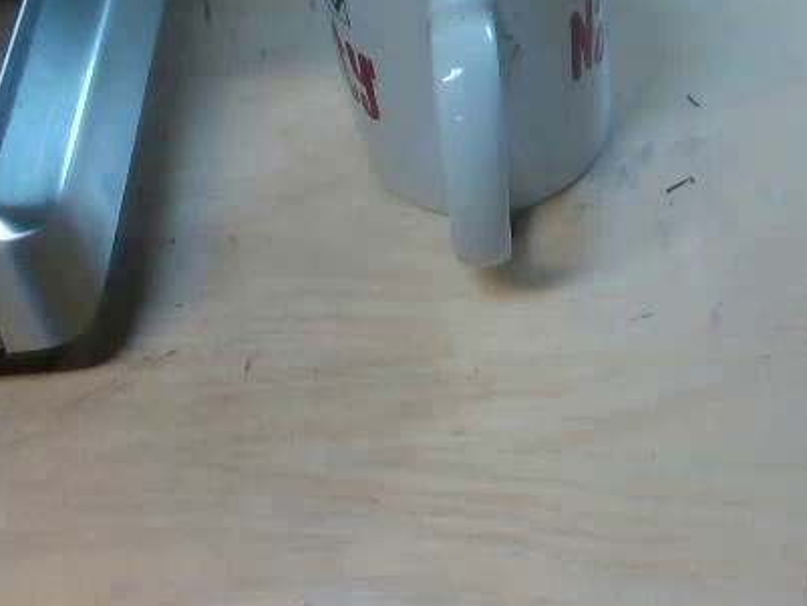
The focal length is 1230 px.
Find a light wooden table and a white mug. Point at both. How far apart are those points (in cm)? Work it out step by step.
Light wooden table: at (594, 480), depth: about 32.0 cm
White mug: at (463, 47), depth: about 29.9 cm
Offset in the image plane: about 11.2 cm
Depth offset = 32.0 - 29.9 = 2.1 cm
Total distance = sqrt(offset in the image plane^2 + depth offset^2) = sqrt(11.2^2 + 2.1^2) = 11.4 cm
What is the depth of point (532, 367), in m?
0.343
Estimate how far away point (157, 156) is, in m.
0.411
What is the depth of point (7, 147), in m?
0.337
